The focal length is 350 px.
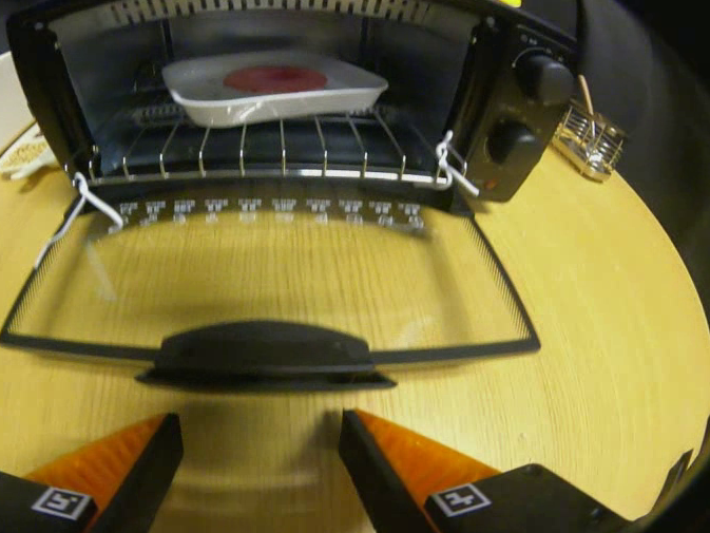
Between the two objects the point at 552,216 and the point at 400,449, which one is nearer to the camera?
the point at 400,449

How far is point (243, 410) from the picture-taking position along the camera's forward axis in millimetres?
146

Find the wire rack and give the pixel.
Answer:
(256, 156)

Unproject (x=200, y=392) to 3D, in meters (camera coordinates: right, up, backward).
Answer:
(-0.072, -0.071, -0.146)

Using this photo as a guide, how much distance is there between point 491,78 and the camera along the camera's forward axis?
165 millimetres

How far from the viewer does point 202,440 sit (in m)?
0.131

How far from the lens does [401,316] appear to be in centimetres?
20.1

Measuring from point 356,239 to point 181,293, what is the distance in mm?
119

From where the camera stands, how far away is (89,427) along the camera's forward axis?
11.6 centimetres

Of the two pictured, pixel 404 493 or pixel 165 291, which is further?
pixel 165 291

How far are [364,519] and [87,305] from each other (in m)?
0.204

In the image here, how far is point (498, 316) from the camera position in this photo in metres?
0.218

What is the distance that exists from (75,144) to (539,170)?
0.462m

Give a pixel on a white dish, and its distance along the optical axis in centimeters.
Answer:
(271, 88), 19.6 centimeters

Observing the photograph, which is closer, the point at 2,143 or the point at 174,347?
the point at 174,347

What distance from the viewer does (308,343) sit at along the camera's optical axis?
0.415ft

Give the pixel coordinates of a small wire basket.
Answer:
(591, 140)

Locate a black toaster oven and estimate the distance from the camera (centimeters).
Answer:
(510,103), 17.9 centimeters

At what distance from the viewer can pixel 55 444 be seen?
0.333ft

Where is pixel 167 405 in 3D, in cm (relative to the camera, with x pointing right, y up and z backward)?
(-8.8, -7.8, -13.7)

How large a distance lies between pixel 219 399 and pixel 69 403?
85mm
